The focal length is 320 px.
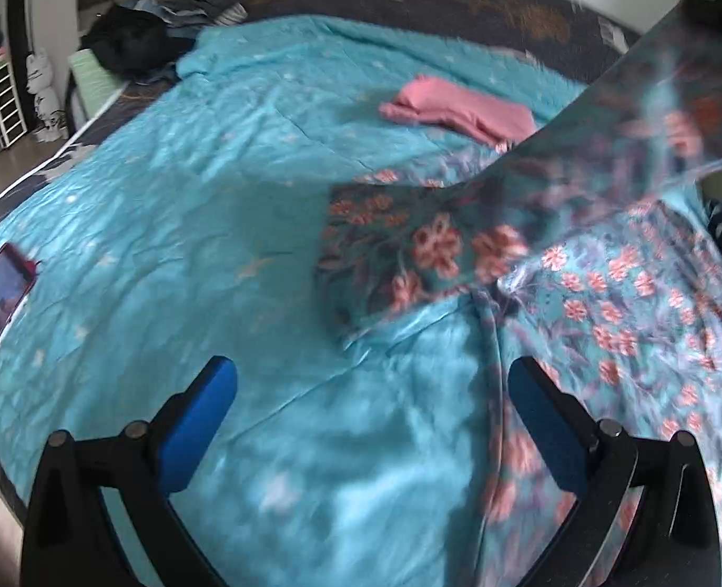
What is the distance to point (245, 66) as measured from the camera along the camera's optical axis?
63.6 cm

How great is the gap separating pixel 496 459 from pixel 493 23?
3.656 ft

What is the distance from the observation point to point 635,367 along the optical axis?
0.142 m

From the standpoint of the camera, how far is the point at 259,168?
13.62 inches

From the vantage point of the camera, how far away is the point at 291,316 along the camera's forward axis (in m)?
0.180

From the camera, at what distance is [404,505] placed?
11.0 centimetres

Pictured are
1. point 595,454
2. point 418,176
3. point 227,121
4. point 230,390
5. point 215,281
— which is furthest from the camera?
point 227,121

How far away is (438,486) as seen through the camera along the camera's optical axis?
113 mm

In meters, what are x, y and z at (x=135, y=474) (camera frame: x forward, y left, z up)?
(0.050, 0.049, -0.041)

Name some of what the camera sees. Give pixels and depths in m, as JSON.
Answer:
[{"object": "turquoise quilted bed cover", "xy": [173, 200], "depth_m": 0.343}]

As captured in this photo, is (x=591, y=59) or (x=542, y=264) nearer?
(x=542, y=264)

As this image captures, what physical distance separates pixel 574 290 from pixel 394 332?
0.399ft

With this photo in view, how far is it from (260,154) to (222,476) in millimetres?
360

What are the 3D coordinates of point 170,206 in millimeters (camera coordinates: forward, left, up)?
(335, 233, 101)

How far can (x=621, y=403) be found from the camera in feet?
0.420

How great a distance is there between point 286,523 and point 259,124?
47.8 centimetres

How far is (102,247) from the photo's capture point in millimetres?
306

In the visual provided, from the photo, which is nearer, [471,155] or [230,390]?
[230,390]
